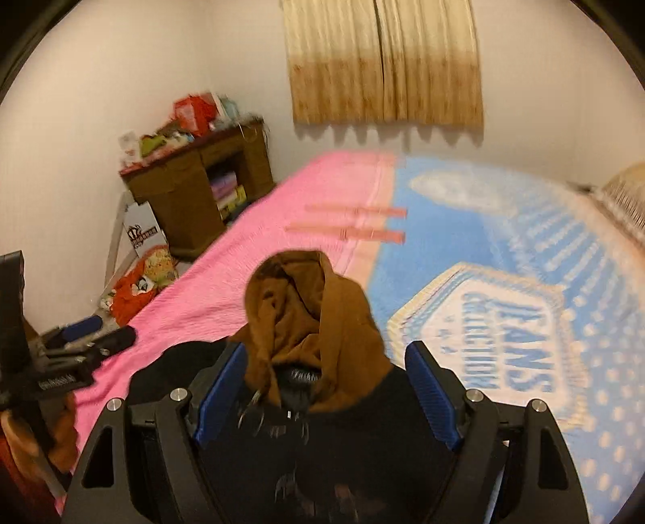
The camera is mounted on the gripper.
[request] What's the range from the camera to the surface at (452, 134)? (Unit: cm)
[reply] 145.2
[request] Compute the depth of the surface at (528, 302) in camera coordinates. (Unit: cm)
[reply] 33.5
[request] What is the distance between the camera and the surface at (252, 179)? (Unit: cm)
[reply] 190.1
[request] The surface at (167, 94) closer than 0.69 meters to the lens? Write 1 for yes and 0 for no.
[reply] 0
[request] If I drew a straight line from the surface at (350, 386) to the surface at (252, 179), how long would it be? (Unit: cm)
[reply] 199.0
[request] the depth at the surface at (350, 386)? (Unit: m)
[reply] 0.271
